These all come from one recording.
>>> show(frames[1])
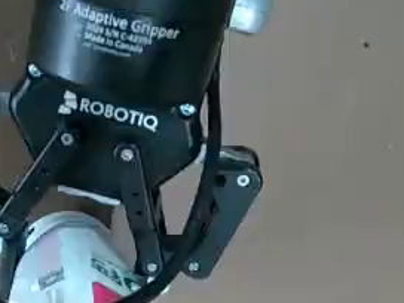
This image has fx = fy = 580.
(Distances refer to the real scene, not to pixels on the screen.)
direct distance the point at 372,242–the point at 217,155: 244 millimetres
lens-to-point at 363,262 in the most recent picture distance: 409 millimetres
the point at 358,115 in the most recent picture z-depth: 401 millimetres
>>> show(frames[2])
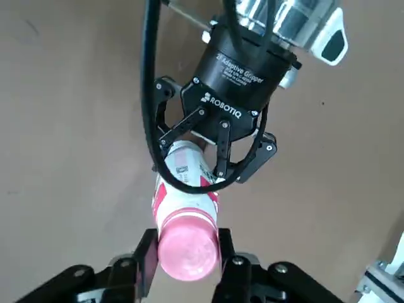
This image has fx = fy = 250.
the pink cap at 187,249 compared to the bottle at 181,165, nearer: the pink cap
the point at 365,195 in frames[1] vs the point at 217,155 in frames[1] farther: the point at 365,195 in frames[1]
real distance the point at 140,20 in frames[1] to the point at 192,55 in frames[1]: 20 millimetres
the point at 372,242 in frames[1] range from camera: 411 millimetres
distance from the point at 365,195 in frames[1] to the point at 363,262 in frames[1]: 47 millimetres
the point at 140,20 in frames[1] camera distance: 170 millimetres
